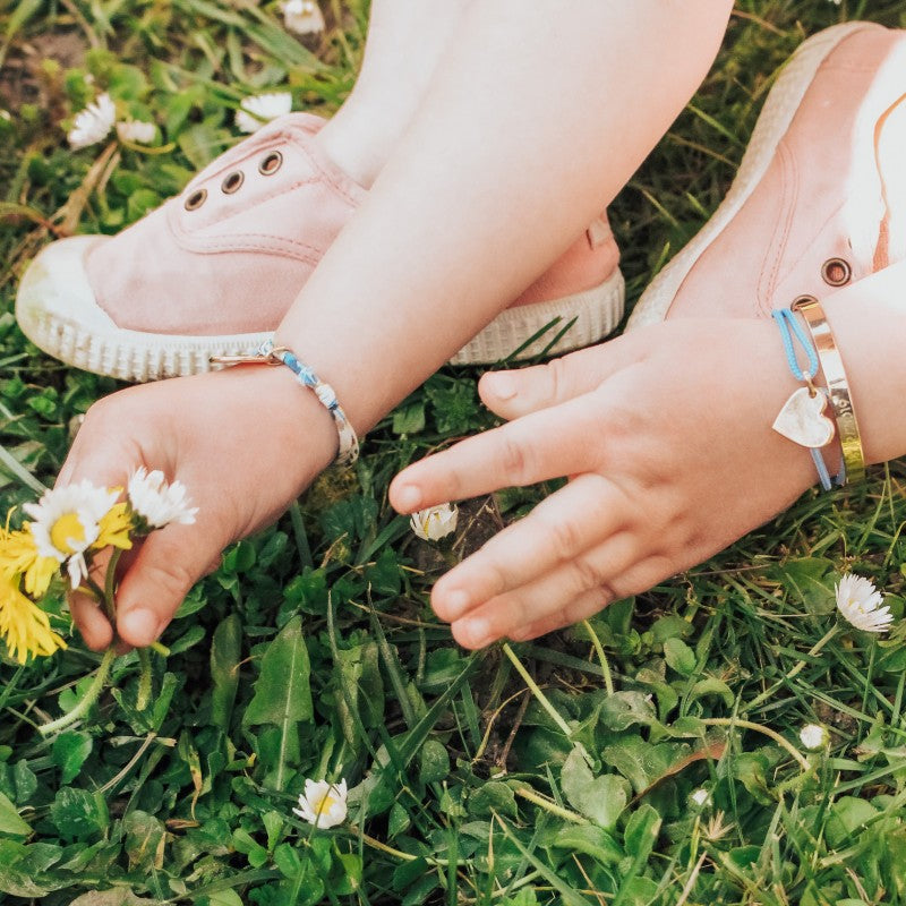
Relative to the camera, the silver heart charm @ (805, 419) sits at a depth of 13.7 in.
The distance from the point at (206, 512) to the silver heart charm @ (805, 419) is 5.5 in.
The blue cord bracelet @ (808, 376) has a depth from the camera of 13.7 in.
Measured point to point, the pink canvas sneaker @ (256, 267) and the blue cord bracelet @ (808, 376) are 6.0 in apart.
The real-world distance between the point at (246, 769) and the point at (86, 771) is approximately 1.6 in.
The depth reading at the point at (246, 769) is 14.6 in.
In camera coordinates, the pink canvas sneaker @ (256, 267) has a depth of 16.0 in.
